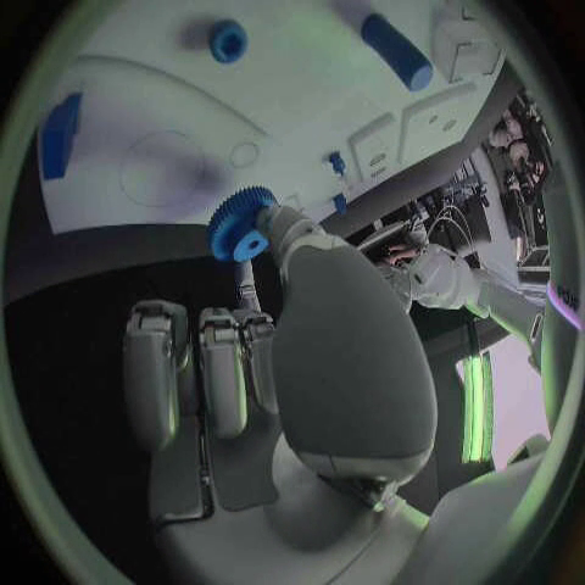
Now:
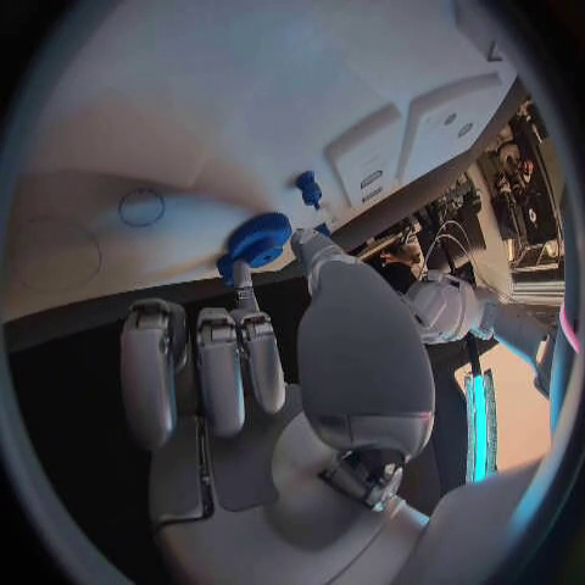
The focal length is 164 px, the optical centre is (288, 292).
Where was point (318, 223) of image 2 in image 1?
[338, 192]
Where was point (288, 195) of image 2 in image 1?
[323, 166]
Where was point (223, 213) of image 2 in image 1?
[283, 171]
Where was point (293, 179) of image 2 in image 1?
[326, 156]
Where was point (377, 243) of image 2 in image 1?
[386, 228]
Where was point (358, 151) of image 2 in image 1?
[369, 140]
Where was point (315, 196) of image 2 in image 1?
[341, 167]
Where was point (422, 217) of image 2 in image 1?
[429, 205]
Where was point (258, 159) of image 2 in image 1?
[312, 139]
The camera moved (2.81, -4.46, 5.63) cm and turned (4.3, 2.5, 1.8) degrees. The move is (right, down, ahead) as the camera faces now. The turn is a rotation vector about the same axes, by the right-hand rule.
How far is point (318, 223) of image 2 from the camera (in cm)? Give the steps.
In image 1: (338, 192)
Lens distortion: too large to triangulate
Estimated depth ≈ 19.6 cm
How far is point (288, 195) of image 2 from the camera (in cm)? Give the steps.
In image 1: (323, 166)
Lens distortion: too large to triangulate
Estimated depth ≈ 11.6 cm
